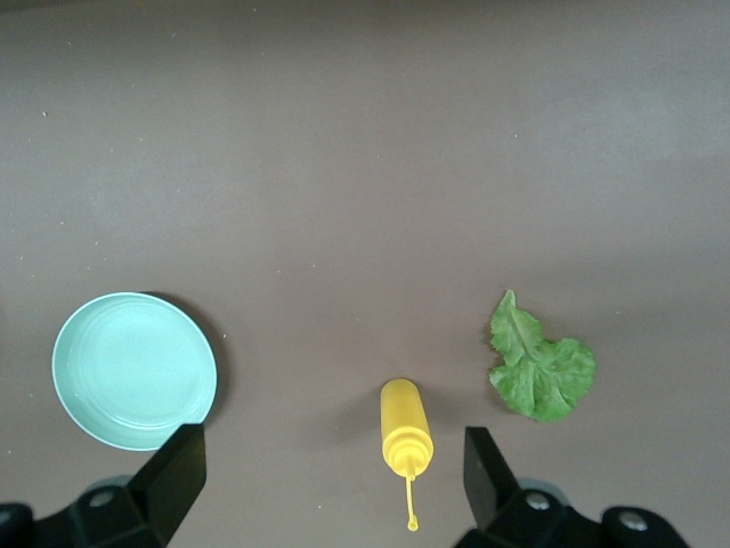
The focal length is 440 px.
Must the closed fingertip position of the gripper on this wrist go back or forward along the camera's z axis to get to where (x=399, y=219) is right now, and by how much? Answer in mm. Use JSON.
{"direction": "forward", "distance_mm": 354}

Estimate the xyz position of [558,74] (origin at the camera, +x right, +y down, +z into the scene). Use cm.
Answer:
(21.4, -22.6, 49.2)

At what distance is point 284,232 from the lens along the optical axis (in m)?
0.522

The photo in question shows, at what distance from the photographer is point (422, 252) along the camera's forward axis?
20.59 inches

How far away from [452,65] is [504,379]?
37.0 cm

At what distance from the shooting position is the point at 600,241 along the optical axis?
1.698 ft

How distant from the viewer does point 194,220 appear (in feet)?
1.712

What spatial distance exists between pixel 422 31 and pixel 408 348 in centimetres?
36.5

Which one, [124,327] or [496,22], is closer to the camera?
[496,22]

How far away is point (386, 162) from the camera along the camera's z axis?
50.9cm

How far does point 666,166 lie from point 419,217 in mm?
291

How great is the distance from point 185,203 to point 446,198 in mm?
307

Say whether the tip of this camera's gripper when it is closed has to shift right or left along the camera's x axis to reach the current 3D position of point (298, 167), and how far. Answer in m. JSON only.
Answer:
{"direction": "left", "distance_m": 0.070}

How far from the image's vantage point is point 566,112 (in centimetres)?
49.8

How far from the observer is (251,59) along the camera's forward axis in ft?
1.624

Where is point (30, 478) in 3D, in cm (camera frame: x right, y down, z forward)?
(-44.2, 26.6, 57.3)

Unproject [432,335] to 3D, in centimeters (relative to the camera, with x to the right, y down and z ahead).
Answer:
(7.9, 7.2, 53.7)

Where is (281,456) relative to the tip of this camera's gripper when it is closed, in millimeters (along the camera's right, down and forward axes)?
(-100, 171, 400)

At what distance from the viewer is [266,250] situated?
1.724 ft

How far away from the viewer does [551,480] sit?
0.563m

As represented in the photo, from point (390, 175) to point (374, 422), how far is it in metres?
0.305

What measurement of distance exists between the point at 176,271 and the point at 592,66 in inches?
21.11

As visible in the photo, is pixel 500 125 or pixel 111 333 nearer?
pixel 500 125

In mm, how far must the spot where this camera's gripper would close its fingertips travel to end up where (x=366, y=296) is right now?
370
